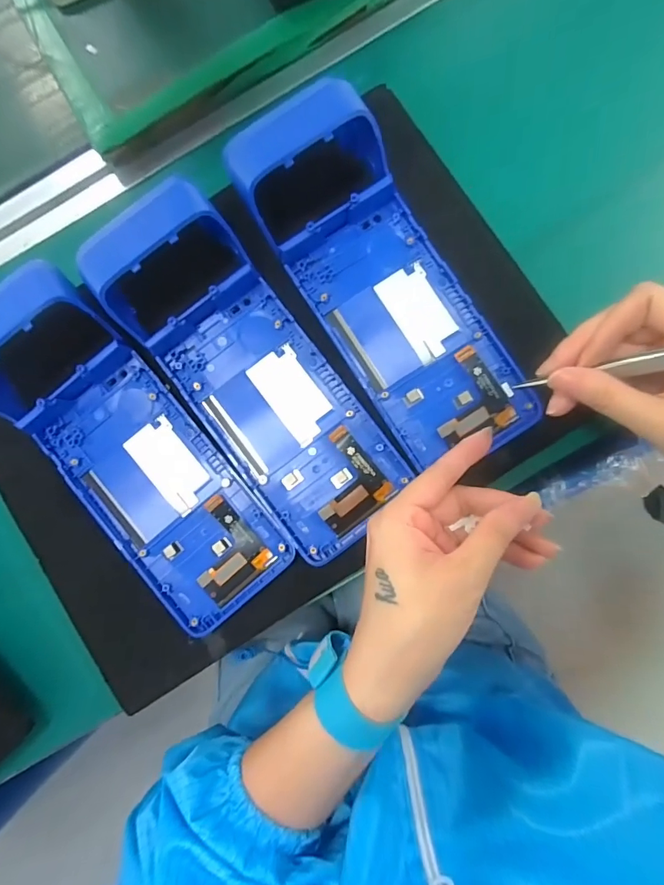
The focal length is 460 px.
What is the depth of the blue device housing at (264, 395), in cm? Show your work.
Opposite edges: (113, 219), (362, 531)
Actual size ~ 22.3 cm
Apparent size = sqrt((362 - 113)**2 + (531 - 219)**2) = 399 px
Distance = focal length * actual size / apparent size = 460 * 22.3 / 399 = 25.7 cm
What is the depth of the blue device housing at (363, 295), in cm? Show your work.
Opposite edges: (284, 101), (495, 449)
Actual size ~ 22.6 cm
Apparent size = sqrt((495 - 284)**2 + (449 - 101)**2) = 407 px
Distance = focal length * actual size / apparent size = 460 * 22.6 / 407 = 25.5 cm
